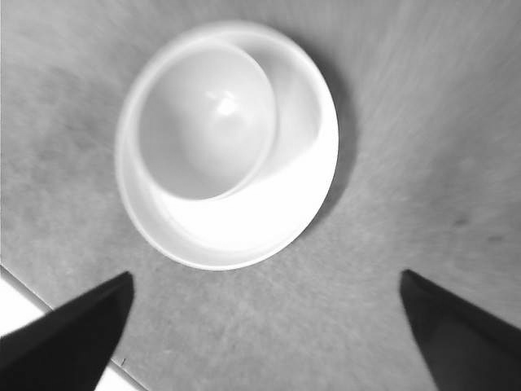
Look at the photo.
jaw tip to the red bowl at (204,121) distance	23 cm
